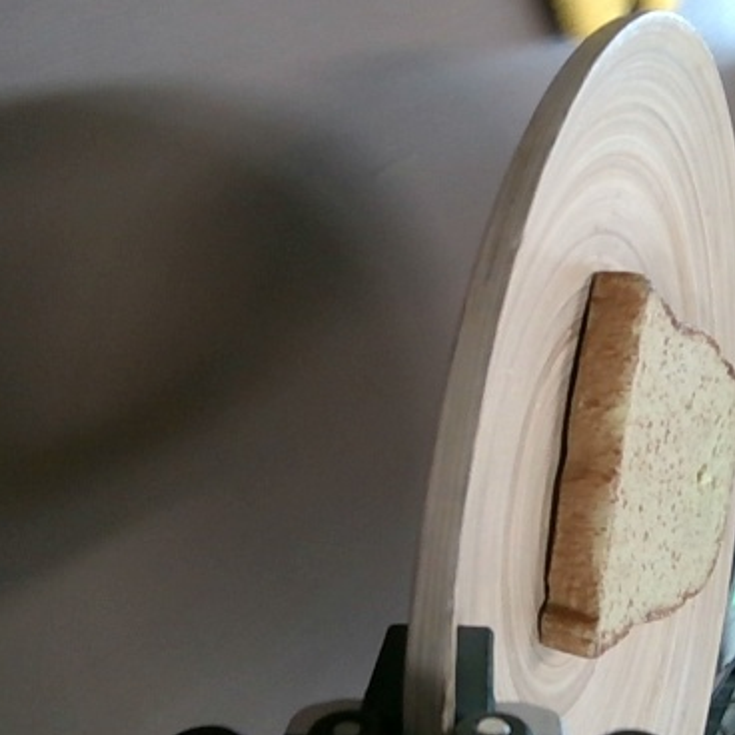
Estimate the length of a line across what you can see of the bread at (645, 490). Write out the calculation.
Actual size: about 10.2 cm
Endpoints: (622, 639), (673, 310)
Apparent size = sqrt((673 - 622)^2 + (639 - 310)^2) = 333 px
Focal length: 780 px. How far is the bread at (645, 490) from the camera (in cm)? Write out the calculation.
Distance = focal length * actual size / apparent size = 780 * 10.2 / 333 = 23.9 cm
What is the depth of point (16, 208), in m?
0.193
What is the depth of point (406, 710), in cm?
12.6
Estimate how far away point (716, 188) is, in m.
0.277
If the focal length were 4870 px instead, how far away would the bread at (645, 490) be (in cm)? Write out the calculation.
Distance = focal length * actual size / apparent size = 4870 * 10.2 / 333 = 149.2 cm
